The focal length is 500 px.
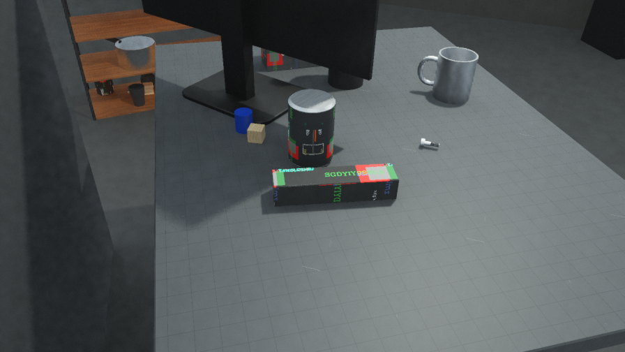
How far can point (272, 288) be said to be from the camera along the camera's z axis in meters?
0.606

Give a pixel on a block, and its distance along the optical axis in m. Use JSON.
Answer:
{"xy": [256, 133], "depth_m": 0.860}

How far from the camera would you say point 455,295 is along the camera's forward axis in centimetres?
60.4

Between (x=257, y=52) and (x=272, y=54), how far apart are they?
0.124 metres

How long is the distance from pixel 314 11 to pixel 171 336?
0.544m

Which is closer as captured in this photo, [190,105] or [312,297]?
[312,297]

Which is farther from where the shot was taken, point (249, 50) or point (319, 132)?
point (249, 50)

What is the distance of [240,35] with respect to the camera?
903mm

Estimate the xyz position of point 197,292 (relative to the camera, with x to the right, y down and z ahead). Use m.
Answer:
(-0.138, 0.139, 0.599)

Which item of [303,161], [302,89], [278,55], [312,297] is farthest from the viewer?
[278,55]

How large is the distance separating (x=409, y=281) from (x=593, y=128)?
197.7 centimetres

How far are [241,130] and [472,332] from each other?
519 mm

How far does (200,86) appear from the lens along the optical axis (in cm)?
102.3

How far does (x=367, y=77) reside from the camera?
2.692ft

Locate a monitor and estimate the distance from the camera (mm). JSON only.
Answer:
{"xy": [278, 31], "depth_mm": 882}

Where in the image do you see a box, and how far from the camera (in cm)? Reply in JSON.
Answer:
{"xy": [334, 184], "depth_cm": 72.1}

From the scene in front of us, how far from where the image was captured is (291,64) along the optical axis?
111.8 centimetres

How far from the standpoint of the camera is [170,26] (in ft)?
6.959

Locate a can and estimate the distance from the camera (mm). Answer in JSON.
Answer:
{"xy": [310, 128], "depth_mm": 762}

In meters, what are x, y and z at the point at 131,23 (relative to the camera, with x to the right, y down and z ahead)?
(-0.777, -0.654, 2.145)

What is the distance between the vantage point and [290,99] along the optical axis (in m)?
0.770
